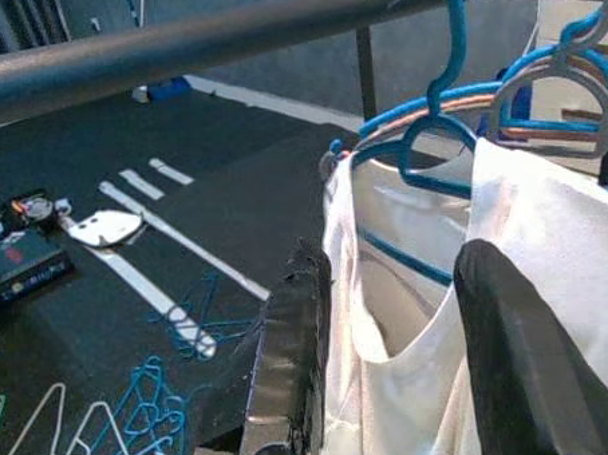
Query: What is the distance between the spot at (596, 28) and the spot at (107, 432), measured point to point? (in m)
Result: Estimated: 1.124 m.
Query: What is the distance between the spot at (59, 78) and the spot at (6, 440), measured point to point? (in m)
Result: Estimated: 1.206 m.
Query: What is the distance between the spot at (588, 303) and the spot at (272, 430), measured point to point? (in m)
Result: Estimated: 0.111 m.
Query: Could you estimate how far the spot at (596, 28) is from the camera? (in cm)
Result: It's 37.3 cm away.
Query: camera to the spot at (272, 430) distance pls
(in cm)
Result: Looks like 6.4 cm.
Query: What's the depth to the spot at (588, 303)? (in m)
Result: It's roughly 0.140 m from the lens.
